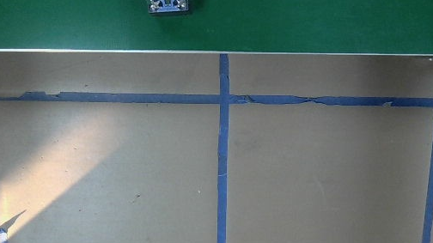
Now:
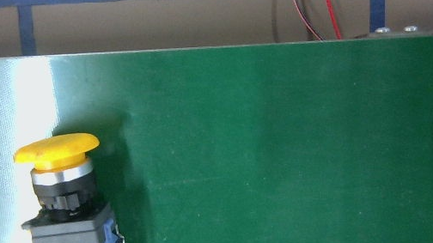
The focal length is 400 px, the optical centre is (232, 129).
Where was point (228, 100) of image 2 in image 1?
out of view
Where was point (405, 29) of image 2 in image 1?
out of view
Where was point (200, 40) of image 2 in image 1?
out of view
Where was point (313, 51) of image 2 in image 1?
out of view
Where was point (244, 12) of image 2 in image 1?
out of view
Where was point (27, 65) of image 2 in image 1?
out of view
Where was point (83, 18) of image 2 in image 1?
out of view
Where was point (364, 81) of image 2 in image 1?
out of view
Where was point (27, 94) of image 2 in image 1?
out of view
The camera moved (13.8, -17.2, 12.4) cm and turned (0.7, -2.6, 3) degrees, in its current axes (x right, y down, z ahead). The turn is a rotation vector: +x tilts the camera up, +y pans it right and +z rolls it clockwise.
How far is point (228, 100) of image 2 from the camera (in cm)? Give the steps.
Match in image 1: out of view, so can't triangulate
Depth by eye ≈ 20.6 cm
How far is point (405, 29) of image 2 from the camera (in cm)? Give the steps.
Match in image 1: out of view, so can't triangulate
Depth by eye ≈ 26.5 cm
